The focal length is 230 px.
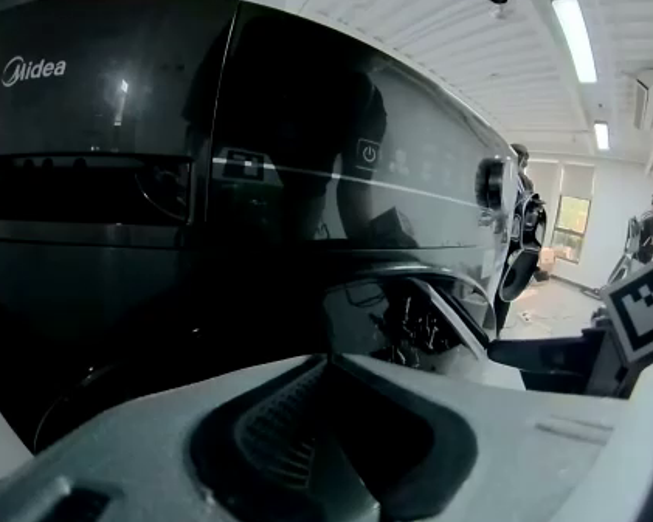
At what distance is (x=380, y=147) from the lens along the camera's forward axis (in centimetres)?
13.3

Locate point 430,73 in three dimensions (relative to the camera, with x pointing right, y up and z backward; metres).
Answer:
(1.527, 2.712, -2.627)

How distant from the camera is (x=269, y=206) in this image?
0.394 feet

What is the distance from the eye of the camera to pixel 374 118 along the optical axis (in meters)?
0.13

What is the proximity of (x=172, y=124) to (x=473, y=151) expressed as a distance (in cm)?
23.9

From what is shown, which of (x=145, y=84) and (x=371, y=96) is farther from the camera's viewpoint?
(x=371, y=96)

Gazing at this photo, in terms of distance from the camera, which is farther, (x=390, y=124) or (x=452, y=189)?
(x=452, y=189)

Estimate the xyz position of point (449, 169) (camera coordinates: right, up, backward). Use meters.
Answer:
(0.101, 0.074, -0.170)

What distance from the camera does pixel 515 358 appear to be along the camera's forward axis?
17.2 cm

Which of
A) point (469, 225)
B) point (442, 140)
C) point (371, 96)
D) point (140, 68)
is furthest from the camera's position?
point (469, 225)

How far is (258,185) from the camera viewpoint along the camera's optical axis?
115 mm

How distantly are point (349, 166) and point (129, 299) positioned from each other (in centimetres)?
14.1

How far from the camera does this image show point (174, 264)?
0.11m

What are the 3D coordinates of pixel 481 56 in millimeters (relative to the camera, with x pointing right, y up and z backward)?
(1896, 2443, -1900)

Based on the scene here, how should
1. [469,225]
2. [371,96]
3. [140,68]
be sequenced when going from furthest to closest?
[469,225]
[371,96]
[140,68]

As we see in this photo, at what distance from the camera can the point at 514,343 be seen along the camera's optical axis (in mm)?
180

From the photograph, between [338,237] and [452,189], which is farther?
[452,189]

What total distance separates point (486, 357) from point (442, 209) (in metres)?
0.16

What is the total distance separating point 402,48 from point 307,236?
3472 millimetres

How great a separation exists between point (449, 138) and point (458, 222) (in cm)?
7.5

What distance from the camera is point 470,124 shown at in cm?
17.5

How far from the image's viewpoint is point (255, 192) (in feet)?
0.38

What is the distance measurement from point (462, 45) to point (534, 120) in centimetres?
245.1
